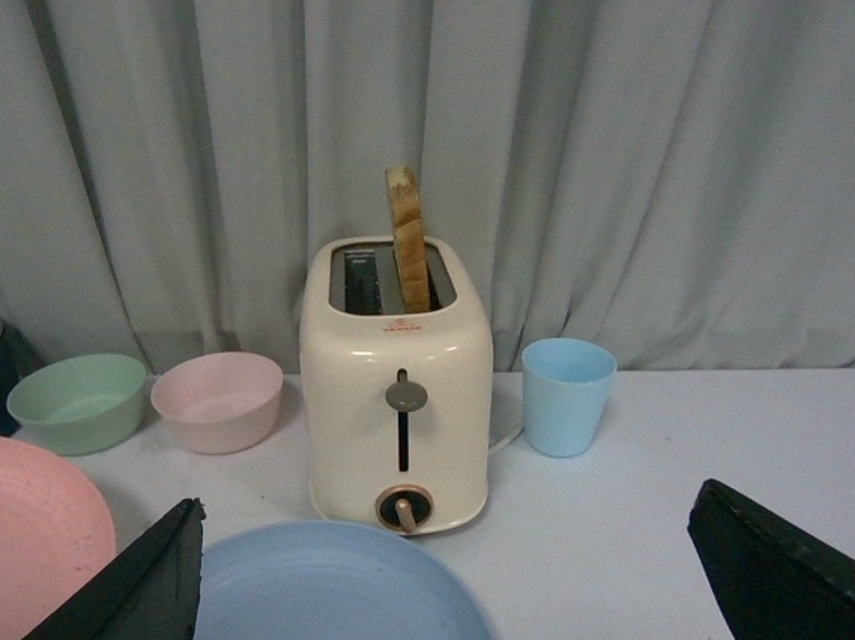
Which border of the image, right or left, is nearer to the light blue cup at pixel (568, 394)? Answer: right
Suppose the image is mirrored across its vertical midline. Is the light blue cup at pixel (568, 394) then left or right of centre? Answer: left
